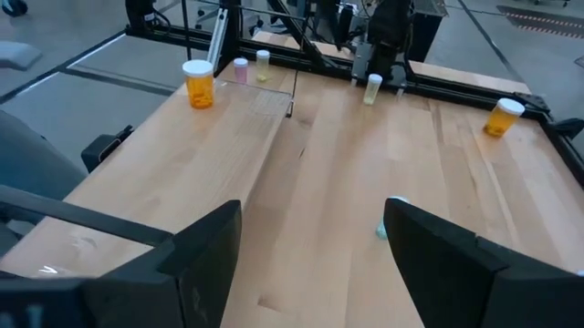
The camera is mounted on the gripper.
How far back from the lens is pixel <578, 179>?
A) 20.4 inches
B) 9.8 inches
A) 20.4 inches
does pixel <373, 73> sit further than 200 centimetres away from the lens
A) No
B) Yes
A) No
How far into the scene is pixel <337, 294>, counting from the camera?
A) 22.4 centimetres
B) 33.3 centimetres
B) 33.3 centimetres
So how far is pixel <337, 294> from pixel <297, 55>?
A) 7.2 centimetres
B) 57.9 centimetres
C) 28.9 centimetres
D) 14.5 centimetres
B) 57.9 centimetres
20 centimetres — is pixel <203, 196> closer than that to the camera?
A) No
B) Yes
A) No
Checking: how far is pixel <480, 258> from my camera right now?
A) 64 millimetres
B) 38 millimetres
A) 64 millimetres
